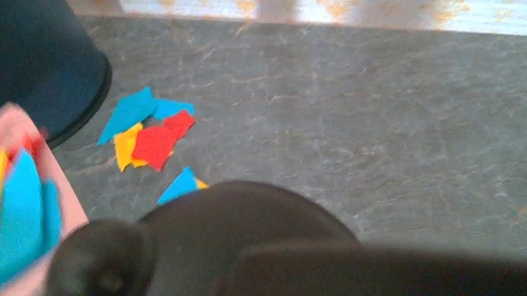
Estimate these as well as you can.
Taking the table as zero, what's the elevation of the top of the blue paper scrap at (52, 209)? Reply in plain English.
Its top is 0.176 m up.
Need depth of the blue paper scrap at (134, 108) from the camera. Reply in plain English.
Around 0.483 m.
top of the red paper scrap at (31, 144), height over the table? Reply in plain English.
It reaches 0.179 m.
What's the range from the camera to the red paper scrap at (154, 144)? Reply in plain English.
About 0.441 m from the camera.
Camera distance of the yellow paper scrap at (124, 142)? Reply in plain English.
Roughly 0.448 m from the viewpoint.
